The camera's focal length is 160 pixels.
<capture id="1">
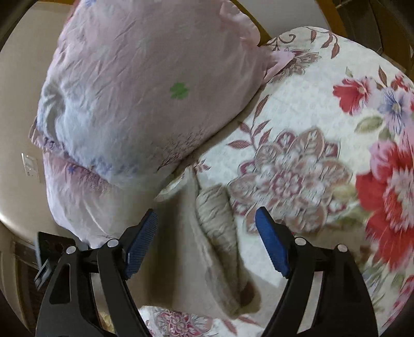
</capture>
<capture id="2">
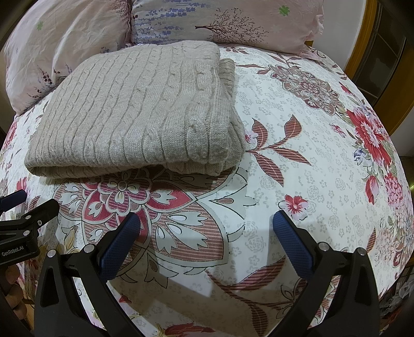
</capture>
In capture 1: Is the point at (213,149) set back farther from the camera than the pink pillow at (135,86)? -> Yes
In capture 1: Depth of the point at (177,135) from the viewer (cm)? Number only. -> 23.1
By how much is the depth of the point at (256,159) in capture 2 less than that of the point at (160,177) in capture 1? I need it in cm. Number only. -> 18.2
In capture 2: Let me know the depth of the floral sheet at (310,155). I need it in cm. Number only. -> 13.0
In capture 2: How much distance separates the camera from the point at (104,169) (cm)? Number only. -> 10.8
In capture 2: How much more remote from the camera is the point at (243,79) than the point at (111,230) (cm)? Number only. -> 7.8
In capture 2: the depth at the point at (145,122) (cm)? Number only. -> 9.1
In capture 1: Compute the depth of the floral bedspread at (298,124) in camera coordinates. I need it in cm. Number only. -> 16.3
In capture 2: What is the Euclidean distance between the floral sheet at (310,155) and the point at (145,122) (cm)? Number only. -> 14.4
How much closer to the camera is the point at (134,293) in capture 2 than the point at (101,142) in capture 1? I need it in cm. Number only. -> 12.4
